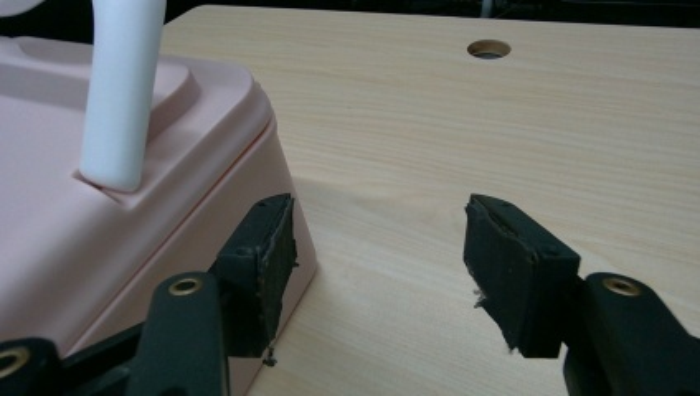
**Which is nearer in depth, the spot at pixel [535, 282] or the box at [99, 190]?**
The spot at pixel [535, 282] is closest.

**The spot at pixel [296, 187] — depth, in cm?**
Estimated at 31.4 cm.

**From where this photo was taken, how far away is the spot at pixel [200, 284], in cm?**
It's roughly 6.7 cm from the lens.

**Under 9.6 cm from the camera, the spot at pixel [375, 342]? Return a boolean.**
false

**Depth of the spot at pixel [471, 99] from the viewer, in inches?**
Depth: 14.3 in.

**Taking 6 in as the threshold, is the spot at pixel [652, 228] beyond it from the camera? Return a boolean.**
true

